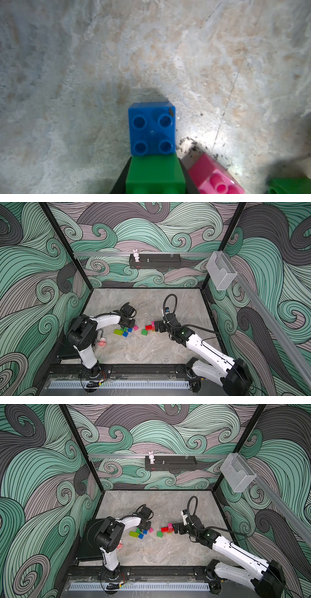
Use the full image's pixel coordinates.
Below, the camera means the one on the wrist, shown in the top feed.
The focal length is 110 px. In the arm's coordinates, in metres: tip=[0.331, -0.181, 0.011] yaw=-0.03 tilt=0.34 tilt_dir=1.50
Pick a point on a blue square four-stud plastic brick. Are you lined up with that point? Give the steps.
Blue square four-stud plastic brick: pixel (152, 128)
Going straight down, the gripper lands at: (153, 156)
Gap right in the picture ≈ -0.001 m
Gap up in the picture ≈ 0.033 m
Picture right, in the arm's axes = (cos(yaw), sin(yaw)) = (cos(-0.03), sin(-0.03)) = (1.000, -0.030)
Picture up, in the arm's axes = (-sin(yaw), cos(yaw)) = (0.030, 1.000)
Move = gap right · picture right + gap up · picture up = -0.001 · (1.000, -0.030) + 0.033 · (0.030, 1.000) = (0.000, 0.033) m
Target = tip + move = (0.331, -0.181) + (0.000, 0.033) = (0.331, -0.148) m
Distance to move = √(0.000² + 0.033²) = 0.033 m
Lined up (within 0.02 m)? 0.033 ≥ 0.02, so no
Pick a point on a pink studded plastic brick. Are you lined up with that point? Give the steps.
Pink studded plastic brick: pixel (214, 176)
Going straight down, the gripper lands at: (153, 156)
Gap right in the picture ≈ 0.047 m
Gap up in the picture ≈ -0.006 m
Picture right, in the arm's axes = (cos(yaw), sin(yaw)) = (cos(-0.03), sin(-0.03)) = (1.000, -0.030)
Picture up, in the arm's axes = (-sin(yaw), cos(yaw)) = (0.030, 1.000)
Move = gap right · picture right + gap up · picture up = 0.047 · (1.000, -0.030) + (-0.006) · (0.030, 1.000) = (0.047, -0.007) m
Target = tip + move = (0.331, -0.181) + (0.047, -0.007) = (0.378, -0.188) m
Distance to move = √(0.047² + (-0.007)²) = 0.048 m
Lined up (within 0.02 m)? 0.048 ≥ 0.02, so no
